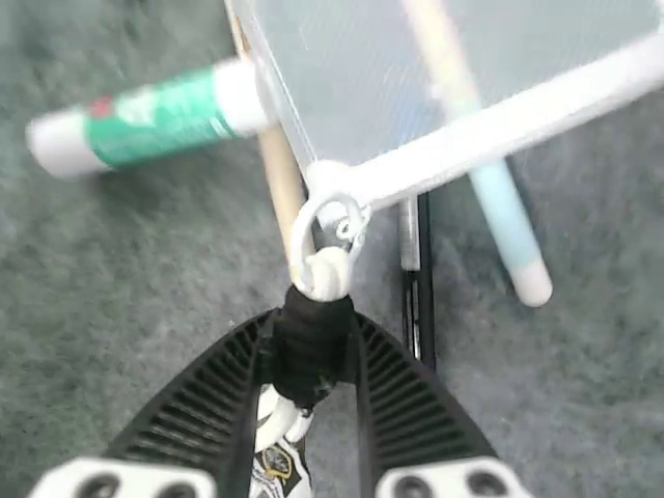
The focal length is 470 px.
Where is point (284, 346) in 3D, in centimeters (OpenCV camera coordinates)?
(-1.5, 2.5, 12.0)

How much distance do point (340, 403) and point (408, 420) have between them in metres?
0.085

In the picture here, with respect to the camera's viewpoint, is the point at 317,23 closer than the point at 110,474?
No

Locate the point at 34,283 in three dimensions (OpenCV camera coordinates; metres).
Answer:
(-0.117, 0.013, 0.179)

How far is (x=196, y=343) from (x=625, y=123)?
169 millimetres

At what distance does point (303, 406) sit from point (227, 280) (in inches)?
2.44

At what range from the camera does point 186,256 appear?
0.570 ft

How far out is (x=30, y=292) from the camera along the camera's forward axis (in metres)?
0.180

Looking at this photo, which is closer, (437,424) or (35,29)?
(437,424)

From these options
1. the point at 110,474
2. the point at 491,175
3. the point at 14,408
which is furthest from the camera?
the point at 14,408

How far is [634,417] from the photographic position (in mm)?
164

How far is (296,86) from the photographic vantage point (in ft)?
0.515

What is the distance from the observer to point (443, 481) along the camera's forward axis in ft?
0.243

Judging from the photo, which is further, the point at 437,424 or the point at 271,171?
the point at 271,171

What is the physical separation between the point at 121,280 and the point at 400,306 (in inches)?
4.12

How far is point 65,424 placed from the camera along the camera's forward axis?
18.2 centimetres

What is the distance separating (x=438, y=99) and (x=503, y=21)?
0.033 metres

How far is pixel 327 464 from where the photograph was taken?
174mm

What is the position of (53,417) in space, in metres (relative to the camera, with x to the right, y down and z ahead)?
(-0.113, 0.066, 0.183)

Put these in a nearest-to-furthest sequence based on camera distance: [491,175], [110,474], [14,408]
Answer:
1. [110,474]
2. [491,175]
3. [14,408]

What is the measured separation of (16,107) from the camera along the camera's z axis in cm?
17.5

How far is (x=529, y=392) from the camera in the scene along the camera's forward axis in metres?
0.166
